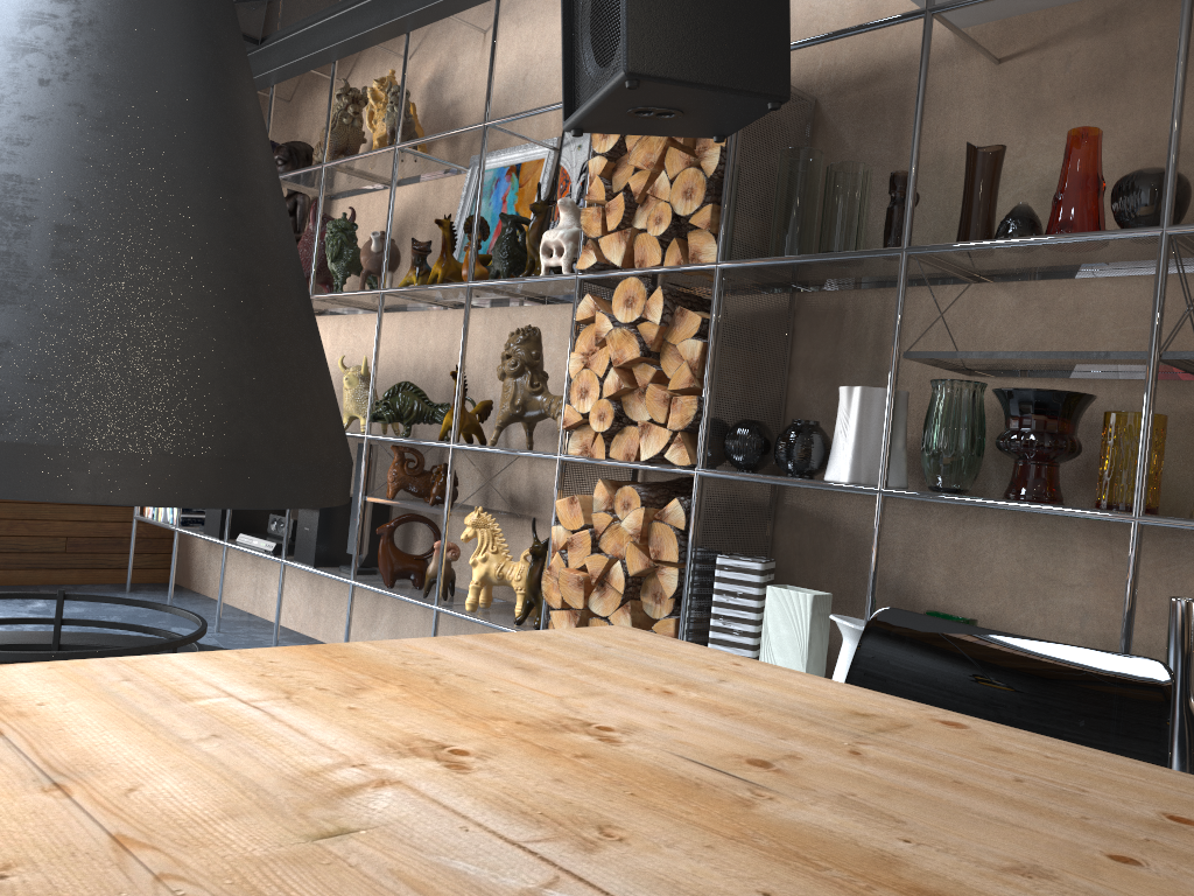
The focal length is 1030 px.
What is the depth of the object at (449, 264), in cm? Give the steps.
Opposite edges: (446, 216), (446, 283)
Actual span ≈ 25.8 cm
Span in pixels = 283 − 216 = 67 px
Distance from the camera = focal length × actual span ÷ span in pixels = 1030 × 25.8 ÷ 67 = 396.6 cm
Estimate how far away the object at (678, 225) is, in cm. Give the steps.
Opposite edges: (645, 221), (719, 225)
Actual span ≈ 21.8 cm
Span in pixels = √((719 − 645)² + (225 − 221)²) = 74 px
Distance from the camera = focal length × actual span ÷ span in pixels = 1030 × 21.8 ÷ 74 = 303.4 cm
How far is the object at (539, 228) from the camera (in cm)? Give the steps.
Opposite edges: (547, 197), (526, 276)
Actual span ≈ 27.9 cm
Span in pixels = √((547 − 526)² + (276 − 197)²) = 82 px
Distance from the camera = focal length × actual span ÷ span in pixels = 1030 × 27.9 ÷ 82 = 350.5 cm
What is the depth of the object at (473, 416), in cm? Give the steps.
Opposite edges: (454, 370), (442, 441)
Actual span ≈ 27.0 cm
Span in pixels = √((454 − 442)² + (441 − 370)²) = 72 px
Distance from the camera = focal length × actual span ÷ span in pixels = 1030 × 27.0 ÷ 72 = 386.2 cm
